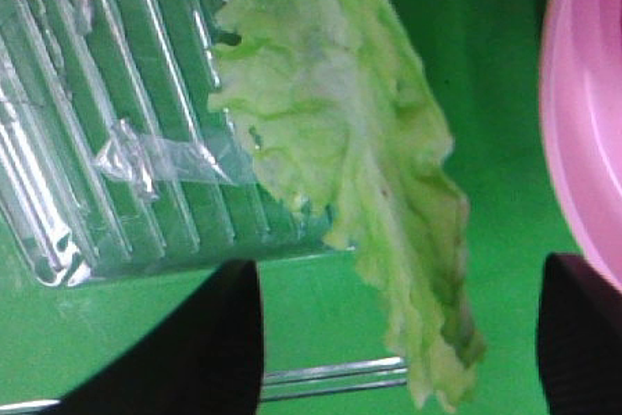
### Along the approach direction, how far is the lettuce past the fingertips in centimetres? Roughly is fine. Say it as you would aloud.
Seven centimetres.

### Is the lettuce left or right of the robot hand?
Left.

